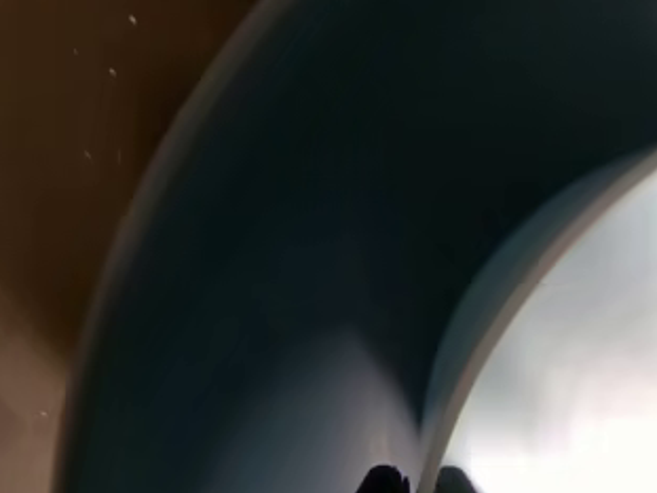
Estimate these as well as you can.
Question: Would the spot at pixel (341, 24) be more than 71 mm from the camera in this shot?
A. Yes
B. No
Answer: A. Yes

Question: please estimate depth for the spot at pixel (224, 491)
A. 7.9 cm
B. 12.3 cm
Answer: B. 12.3 cm

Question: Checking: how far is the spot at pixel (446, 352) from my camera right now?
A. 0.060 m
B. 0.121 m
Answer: B. 0.121 m

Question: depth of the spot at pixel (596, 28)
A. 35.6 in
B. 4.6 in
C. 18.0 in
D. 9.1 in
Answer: B. 4.6 in

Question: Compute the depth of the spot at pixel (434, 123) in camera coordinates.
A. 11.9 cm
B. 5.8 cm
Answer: A. 11.9 cm

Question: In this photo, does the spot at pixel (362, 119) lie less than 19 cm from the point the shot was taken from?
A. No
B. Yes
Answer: B. Yes

